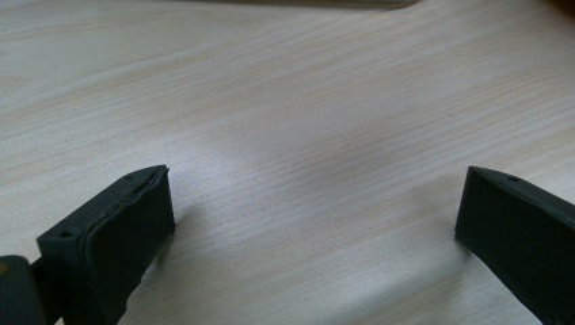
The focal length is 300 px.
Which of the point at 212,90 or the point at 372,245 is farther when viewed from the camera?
the point at 212,90

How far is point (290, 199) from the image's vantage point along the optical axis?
0.104 metres

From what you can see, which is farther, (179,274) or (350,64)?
(350,64)

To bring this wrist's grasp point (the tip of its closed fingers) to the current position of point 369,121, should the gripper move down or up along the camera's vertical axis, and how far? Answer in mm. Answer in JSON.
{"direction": "up", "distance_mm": 24}

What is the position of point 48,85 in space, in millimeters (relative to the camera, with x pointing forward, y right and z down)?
(126, -104, -33)

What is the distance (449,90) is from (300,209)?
83 millimetres

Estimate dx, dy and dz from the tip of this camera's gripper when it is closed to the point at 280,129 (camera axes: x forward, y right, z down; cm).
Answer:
(0.3, -1.3, -2.1)

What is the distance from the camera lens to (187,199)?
104 mm

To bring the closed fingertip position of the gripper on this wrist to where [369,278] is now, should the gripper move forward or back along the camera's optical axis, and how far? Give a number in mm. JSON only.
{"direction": "back", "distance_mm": 21}

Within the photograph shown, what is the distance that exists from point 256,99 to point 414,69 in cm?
7.0

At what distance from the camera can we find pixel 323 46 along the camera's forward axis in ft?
0.444

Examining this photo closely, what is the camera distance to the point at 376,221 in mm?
100

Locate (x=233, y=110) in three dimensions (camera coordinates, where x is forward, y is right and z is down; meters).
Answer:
(0.120, -0.022, -0.021)

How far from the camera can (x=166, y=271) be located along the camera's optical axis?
0.094m

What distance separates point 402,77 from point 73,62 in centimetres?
14.7

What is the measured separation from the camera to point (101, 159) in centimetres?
11.1

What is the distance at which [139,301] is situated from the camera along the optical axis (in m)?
0.090

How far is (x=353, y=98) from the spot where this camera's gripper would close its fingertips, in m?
0.040

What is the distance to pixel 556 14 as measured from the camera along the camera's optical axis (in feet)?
0.473

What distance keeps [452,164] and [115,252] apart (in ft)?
0.362

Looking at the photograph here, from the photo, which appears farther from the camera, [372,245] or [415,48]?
[415,48]

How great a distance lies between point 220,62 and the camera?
13.1 centimetres

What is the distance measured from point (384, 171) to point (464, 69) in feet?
0.214

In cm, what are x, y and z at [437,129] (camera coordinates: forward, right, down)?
(11.6, 5.9, -1.3)

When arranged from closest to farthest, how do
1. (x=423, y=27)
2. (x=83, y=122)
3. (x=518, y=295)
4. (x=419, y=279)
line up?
(x=518, y=295) < (x=419, y=279) < (x=83, y=122) < (x=423, y=27)

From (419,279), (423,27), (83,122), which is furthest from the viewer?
(423,27)
